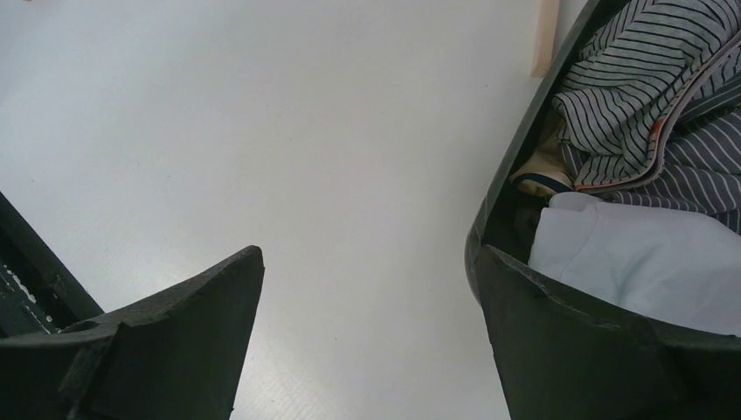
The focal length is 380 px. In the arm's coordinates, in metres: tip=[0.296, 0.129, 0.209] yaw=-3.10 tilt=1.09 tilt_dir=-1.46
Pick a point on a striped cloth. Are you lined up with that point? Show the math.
Striped cloth: at (647, 101)
Going straight down, the gripper lands at: (397, 269)
Error right in the picture ≈ 0.186 m
Error up in the picture ≈ 0.115 m
Picture right, in the arm's axes = (cos(yaw), sin(yaw)) = (cos(-3.10), sin(-3.10)) = (-0.999, -0.042)
Picture up, in the arm's axes = (-sin(yaw), cos(yaw)) = (0.042, -0.999)
Move = error right × picture right + error up × picture up = 0.186 × (-0.999, -0.042) + 0.115 × (0.042, -0.999) = (-0.181, -0.123) m
Target = tip + move = (0.296, 0.129) + (-0.181, -0.123) = (0.115, 0.006) m
Length of the move = √((-0.181)² + (-0.123)²) = 0.219 m
Lined up (within 0.02 m)? 0.219 ≥ 0.02, so no
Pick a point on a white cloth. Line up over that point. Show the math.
White cloth: at (652, 258)
Going straight down, the gripper lands at: (397, 269)
Error right in the picture ≈ 0.166 m
Error up in the picture ≈ 0.002 m
Picture right, in the arm's axes = (cos(yaw), sin(yaw)) = (cos(-3.10), sin(-3.10)) = (-0.999, -0.042)
Picture up, in the arm's axes = (-sin(yaw), cos(yaw)) = (0.042, -0.999)
Move = error right × picture right + error up × picture up = 0.166 × (-0.999, -0.042) + 0.002 × (0.042, -0.999) = (-0.166, -0.009) m
Target = tip + move = (0.296, 0.129) + (-0.166, -0.009) = (0.130, 0.120) m
Length of the move = √((-0.166)² + (-0.009)²) = 0.166 m
Lined up already (within 0.02 m)? 0.166 ≥ 0.02, so no
